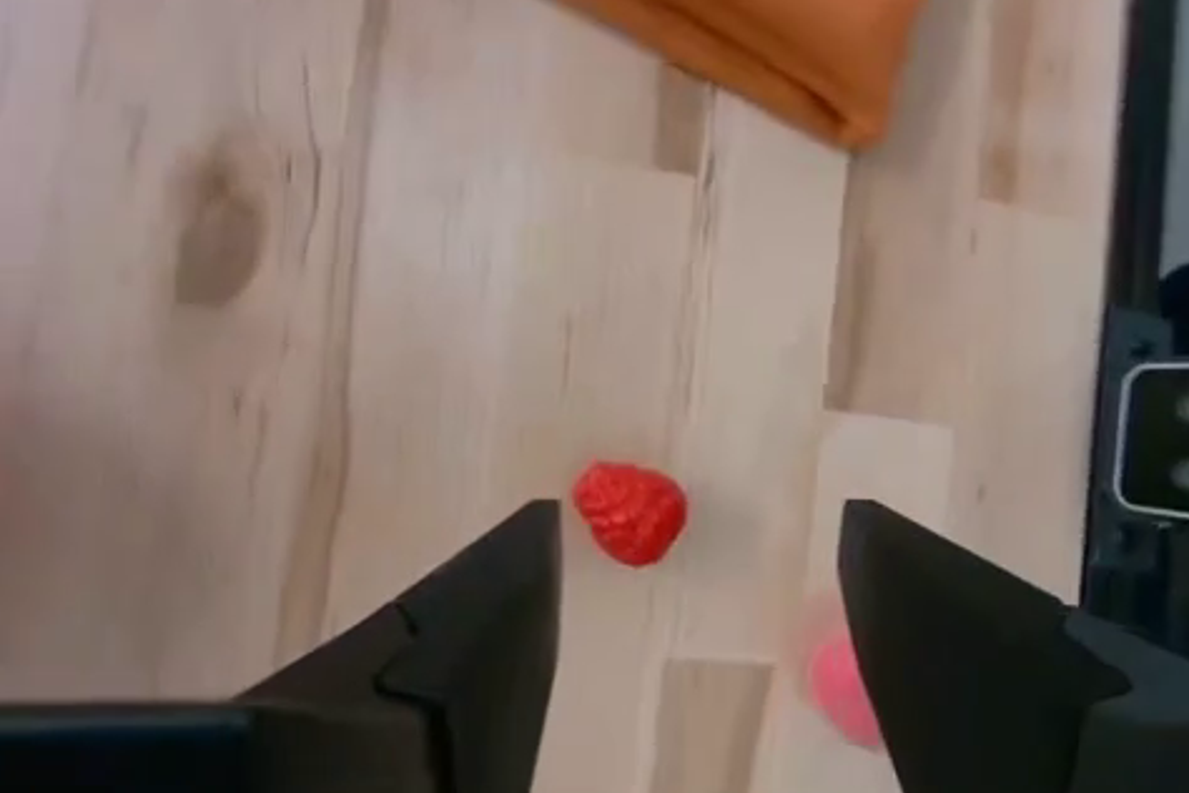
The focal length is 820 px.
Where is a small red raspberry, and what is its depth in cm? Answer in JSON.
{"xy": [630, 513], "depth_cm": 19.1}
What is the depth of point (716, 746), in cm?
21.3
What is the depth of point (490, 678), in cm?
7.1
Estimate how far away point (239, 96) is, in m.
0.182
